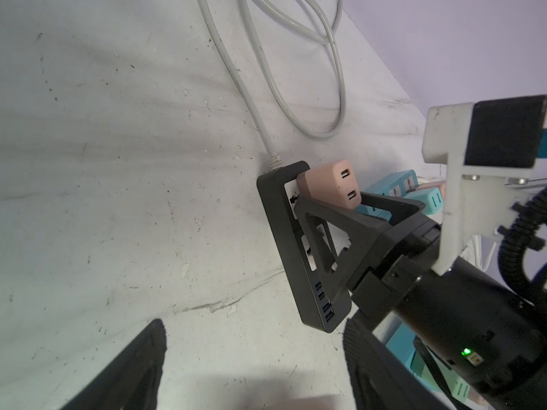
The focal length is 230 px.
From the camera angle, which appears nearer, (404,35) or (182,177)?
(182,177)

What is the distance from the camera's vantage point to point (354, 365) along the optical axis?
91mm

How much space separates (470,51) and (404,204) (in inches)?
16.27

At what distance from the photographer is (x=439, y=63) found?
45.1 cm

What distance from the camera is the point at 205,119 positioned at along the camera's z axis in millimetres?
207

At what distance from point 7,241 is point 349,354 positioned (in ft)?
0.623

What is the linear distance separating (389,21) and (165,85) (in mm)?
416

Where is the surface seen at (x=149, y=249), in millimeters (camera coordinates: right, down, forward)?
(-94, 31, 168)

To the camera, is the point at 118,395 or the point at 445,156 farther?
the point at 445,156

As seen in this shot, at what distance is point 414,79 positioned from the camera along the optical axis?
19.27 inches

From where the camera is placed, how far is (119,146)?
6.41 inches

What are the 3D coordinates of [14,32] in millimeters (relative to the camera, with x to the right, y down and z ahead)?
(-165, -103, 134)

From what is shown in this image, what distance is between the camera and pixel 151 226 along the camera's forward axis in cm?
17.1

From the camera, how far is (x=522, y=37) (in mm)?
392

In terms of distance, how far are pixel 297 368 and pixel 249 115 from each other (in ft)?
0.812

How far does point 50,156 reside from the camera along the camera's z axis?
138mm

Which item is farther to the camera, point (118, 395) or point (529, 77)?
point (529, 77)

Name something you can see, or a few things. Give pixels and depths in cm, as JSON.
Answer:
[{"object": "black socket strip", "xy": [291, 248], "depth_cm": 22.4}]
